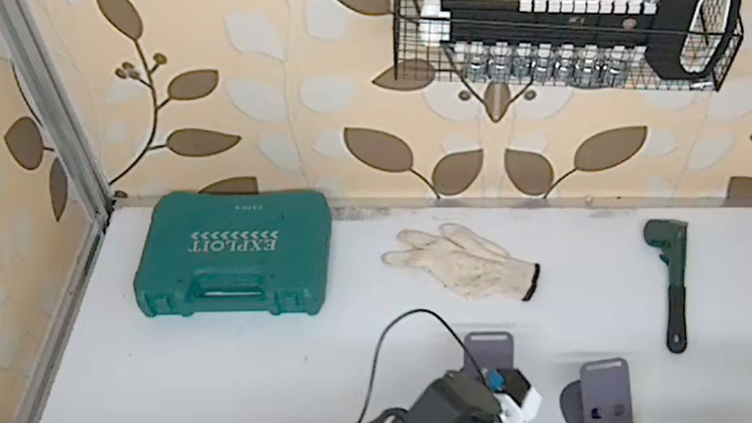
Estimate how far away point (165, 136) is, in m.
1.182
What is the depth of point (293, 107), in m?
1.130
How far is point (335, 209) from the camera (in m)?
1.217
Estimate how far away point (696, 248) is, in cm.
118.4
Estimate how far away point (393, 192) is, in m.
1.251
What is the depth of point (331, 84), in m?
1.107
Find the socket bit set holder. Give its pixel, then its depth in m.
(669, 25), 0.845 m
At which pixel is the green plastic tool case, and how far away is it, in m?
(202, 251), 1.113 m
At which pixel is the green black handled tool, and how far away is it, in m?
(671, 240), 1.165 m
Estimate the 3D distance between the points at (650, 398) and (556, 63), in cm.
43.7
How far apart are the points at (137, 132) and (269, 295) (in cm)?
32.2
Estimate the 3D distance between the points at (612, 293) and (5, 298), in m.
0.777
